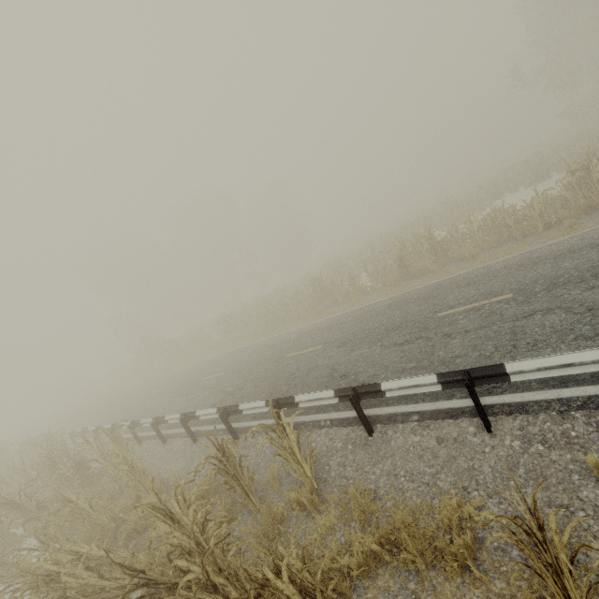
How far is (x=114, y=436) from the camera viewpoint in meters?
8.84

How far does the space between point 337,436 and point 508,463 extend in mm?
3005

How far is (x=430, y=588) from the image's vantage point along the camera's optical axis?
2.88 m

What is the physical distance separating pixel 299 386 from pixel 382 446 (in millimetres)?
3782

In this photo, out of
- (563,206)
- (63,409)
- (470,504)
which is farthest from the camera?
(63,409)

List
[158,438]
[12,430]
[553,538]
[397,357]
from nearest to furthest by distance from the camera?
[553,538]
[397,357]
[158,438]
[12,430]

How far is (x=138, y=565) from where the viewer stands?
5191mm

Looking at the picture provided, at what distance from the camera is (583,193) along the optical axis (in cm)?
1082

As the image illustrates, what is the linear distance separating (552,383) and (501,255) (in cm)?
735

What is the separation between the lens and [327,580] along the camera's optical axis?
10.9ft

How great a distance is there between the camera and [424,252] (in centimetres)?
1432

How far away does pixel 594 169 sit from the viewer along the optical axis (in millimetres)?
9945

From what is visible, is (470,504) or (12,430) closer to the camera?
(470,504)

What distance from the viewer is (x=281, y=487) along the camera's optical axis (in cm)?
558

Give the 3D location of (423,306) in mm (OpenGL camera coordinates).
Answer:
(3911, -221, -9445)

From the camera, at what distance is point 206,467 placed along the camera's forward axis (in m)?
7.59

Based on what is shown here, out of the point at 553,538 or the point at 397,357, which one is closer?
the point at 553,538

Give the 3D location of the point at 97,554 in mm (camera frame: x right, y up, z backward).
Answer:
(-3580, -4527, -5316)

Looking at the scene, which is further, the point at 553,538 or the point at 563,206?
the point at 563,206

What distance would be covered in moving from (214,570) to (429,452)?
3357mm

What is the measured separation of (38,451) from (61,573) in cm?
1241
